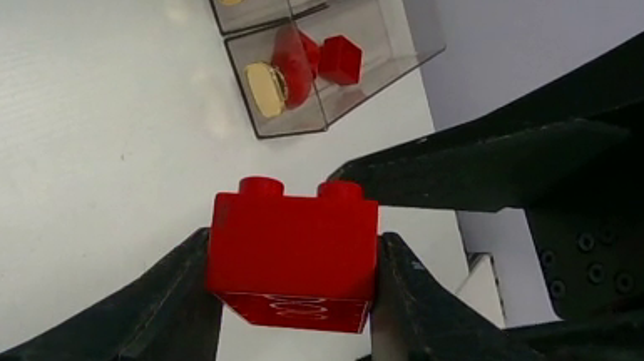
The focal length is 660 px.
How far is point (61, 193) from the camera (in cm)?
36.1
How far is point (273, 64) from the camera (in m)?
0.453
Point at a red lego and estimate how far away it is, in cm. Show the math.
Position in the image: (295, 258)
Edge pixels: (210, 246), (376, 259)
Size in the image = sqrt((376 - 210)**2 + (259 - 246)**2) = 167 px
Actual size ~ 3.1 cm
Depth = focal length * actual size / size in the image = 660 * 3.1 / 167 = 12.3 cm
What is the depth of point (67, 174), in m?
0.365
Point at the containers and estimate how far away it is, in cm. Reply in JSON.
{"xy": [377, 10], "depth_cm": 63.4}
